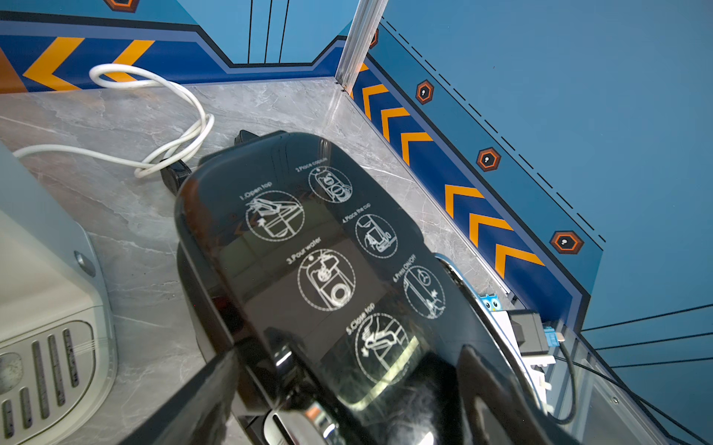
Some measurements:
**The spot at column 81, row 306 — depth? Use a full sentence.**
The range from the camera to the spot at column 81, row 306 is 22.5 centimeters.

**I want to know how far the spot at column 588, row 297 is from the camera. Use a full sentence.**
The scene depth at the spot at column 588, row 297 is 46.2 centimeters.

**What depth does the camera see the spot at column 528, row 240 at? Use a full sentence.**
The distance between the lens and the spot at column 528, row 240 is 50.5 centimeters.

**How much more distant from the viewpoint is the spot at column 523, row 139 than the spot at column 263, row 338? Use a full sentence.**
The range offset of the spot at column 523, row 139 beyond the spot at column 263, row 338 is 37.7 centimeters.

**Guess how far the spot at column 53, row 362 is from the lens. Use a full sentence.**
The distance from the camera to the spot at column 53, row 362 is 20.4 centimeters.

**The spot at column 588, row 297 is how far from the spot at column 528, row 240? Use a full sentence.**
As the crow flies, the spot at column 528, row 240 to the spot at column 588, row 297 is 13.3 centimeters.

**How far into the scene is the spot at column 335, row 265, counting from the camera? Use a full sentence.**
The spot at column 335, row 265 is at a depth of 10.0 centimeters.

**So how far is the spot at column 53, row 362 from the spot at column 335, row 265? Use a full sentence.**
Going straight from the spot at column 53, row 362 to the spot at column 335, row 265 covers 27.6 centimeters.

